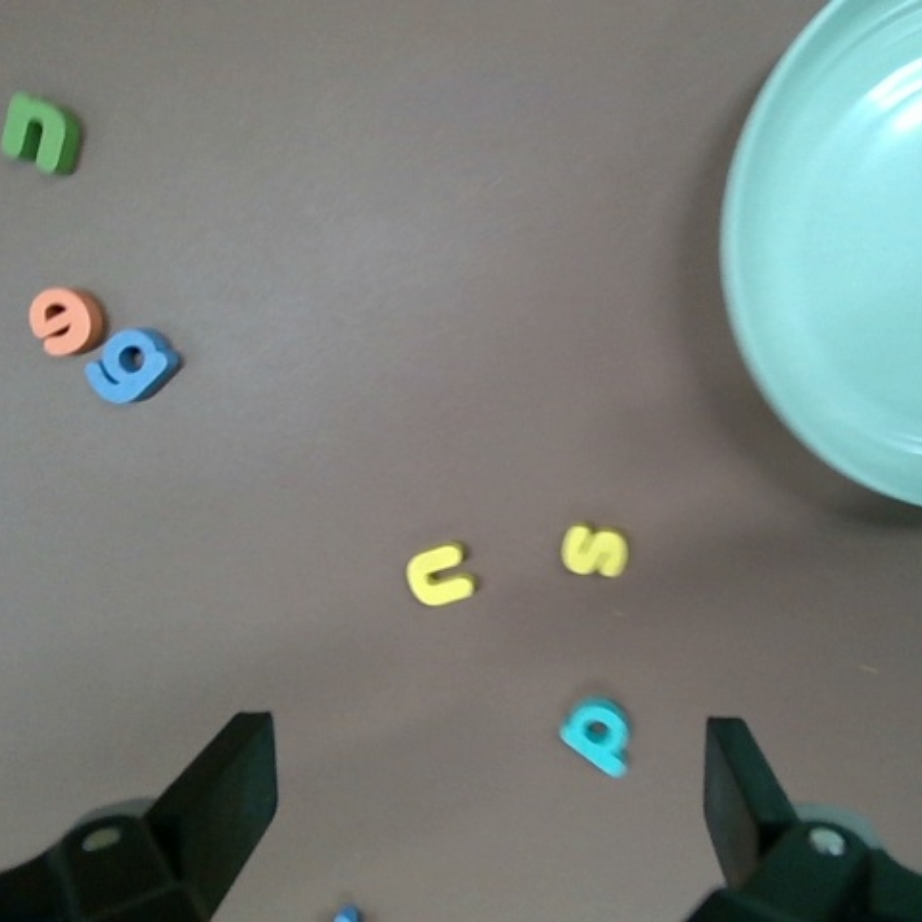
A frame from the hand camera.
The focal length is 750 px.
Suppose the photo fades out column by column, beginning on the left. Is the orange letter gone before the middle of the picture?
yes
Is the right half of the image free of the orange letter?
yes
